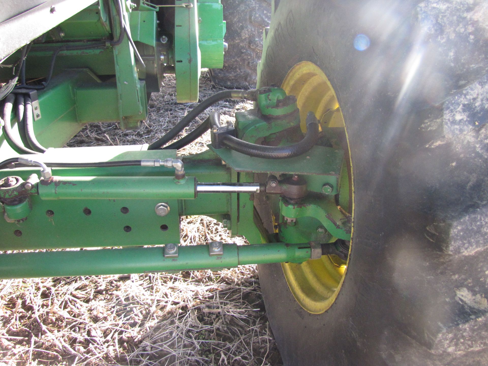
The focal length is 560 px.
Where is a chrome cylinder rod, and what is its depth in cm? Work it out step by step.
Position in the image: (228, 188)
Endpoints: (196, 188), (259, 188)
Apparent size = 259 - 196 = 63 px
True size ~ 17.6 cm
Depth = focal length * true size / apparent size = 560 * 17.6 / 63 = 156.4 cm
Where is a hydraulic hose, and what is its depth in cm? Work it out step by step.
Position in the image: (272, 150)
Endpoints: (221, 143), (316, 141)
Apparent size = sqrt((316 - 221)**2 + (143 - 141)**2) = 95 px
True size ~ 26.0 cm
Depth = focal length * true size / apparent size = 560 * 26.0 / 95 = 153.3 cm
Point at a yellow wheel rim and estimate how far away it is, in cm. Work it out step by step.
Position in the image: (328, 268)
Endpoints: (314, 65), (318, 313)
Apparent size = sqrt((318 - 314)**2 + (313 - 65)**2) = 248 px
True size ~ 80.1 cm
Depth = focal length * true size / apparent size = 560 * 80.1 / 248 = 180.9 cm
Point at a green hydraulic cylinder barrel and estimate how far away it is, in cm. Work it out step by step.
Position in the image: (117, 188)
Endpoints: (38, 188), (195, 187)
Apparent size = sqrt((195 - 38)**2 + (188 - 187)**2) = 157 px
True size ~ 42.0 cm
Depth = focal length * true size / apparent size = 560 * 42.0 / 157 = 149.8 cm
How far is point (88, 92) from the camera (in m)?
2.36
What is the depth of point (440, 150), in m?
1.13
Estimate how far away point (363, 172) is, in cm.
128.4
